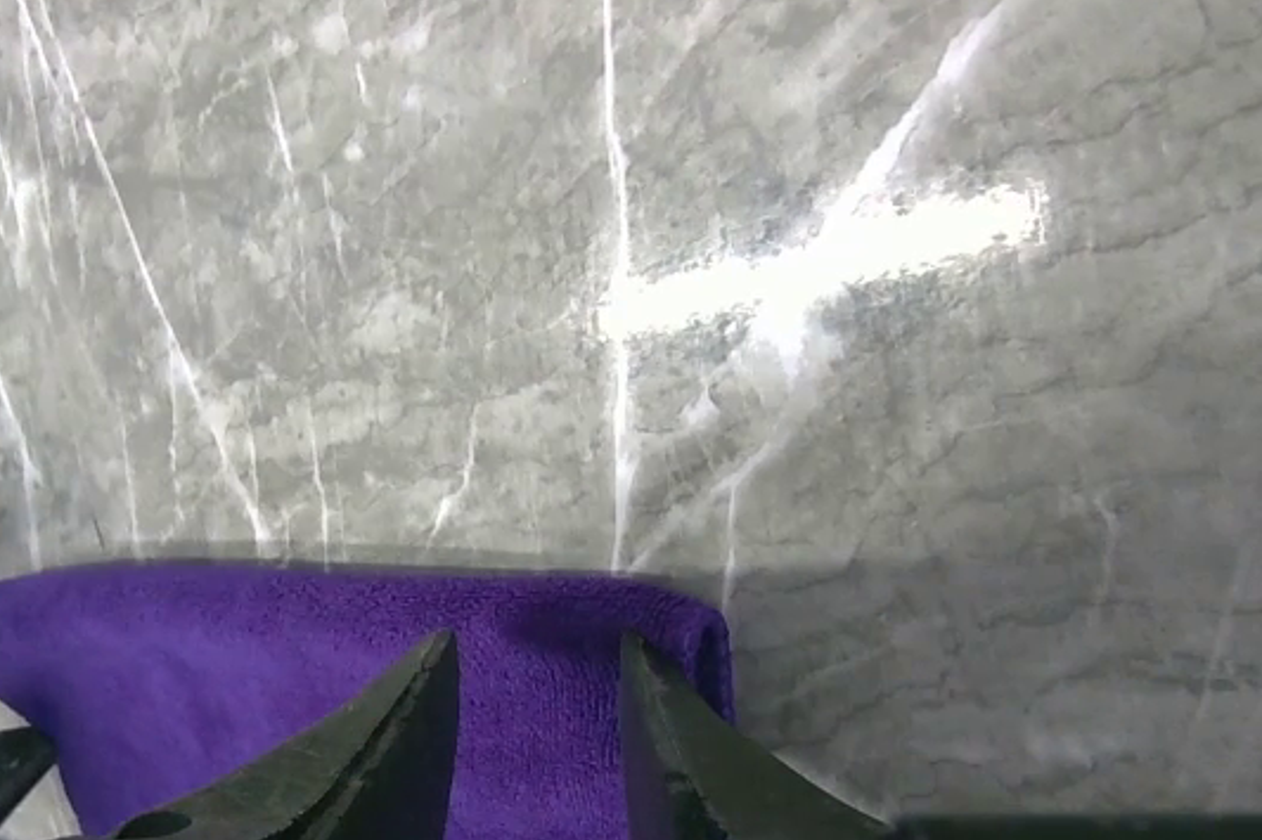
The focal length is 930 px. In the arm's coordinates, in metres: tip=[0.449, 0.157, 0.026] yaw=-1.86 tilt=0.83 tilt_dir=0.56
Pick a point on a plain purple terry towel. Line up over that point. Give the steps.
Plain purple terry towel: at (164, 675)
Spot straight below the gripper: (574, 636)
Gap right in the picture ≈ -0.145 m
Gap up in the picture ≈ -0.057 m
Picture right, in the arm's axes = (cos(yaw), sin(yaw)) = (cos(-1.86), sin(-1.86)) = (-0.285, -0.958)
Picture up, in the arm's axes = (-sin(yaw), cos(yaw)) = (0.958, -0.285)
Move = gap right × picture right + gap up × picture up = -0.145 × (-0.285, -0.958) + (-0.057) × (0.958, -0.285) = (-0.013, 0.155) m
New position = tip + move = (0.449, 0.157) + (-0.013, 0.155) = (0.436, 0.312) m
Distance to move = √((-0.013)² + 0.155²) = 0.156 m
Lined up to begin with (within 0.02 m)? 0.156 ≥ 0.02, so no
